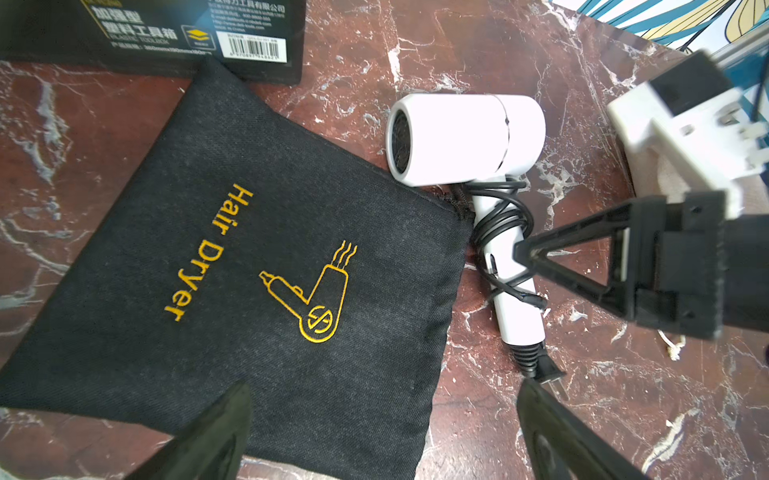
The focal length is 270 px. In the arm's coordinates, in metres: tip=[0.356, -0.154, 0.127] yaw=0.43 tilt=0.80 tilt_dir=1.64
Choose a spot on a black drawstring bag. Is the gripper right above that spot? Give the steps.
Black drawstring bag: at (265, 265)
Spot straight below the gripper: (333, 354)
Gap right in the picture ≈ -0.050 m
Gap up in the picture ≈ 0.057 m
Picture right, in the arm's axes = (cos(yaw), sin(yaw)) = (cos(0.43), sin(0.43)) = (0.909, 0.417)
Picture up, in the arm's axes = (-sin(yaw), cos(yaw)) = (-0.417, 0.909)
Move = gap right · picture right + gap up · picture up = -0.050 · (0.909, 0.417) + 0.057 · (-0.417, 0.909) = (-0.069, 0.031) m
Target = tip + move = (0.356, -0.154) + (-0.069, 0.031) = (0.287, -0.123) m
Length of the move = √((-0.069)² + 0.031²) = 0.076 m
Lined up (within 0.02 m)? 0.076 ≥ 0.02, so no
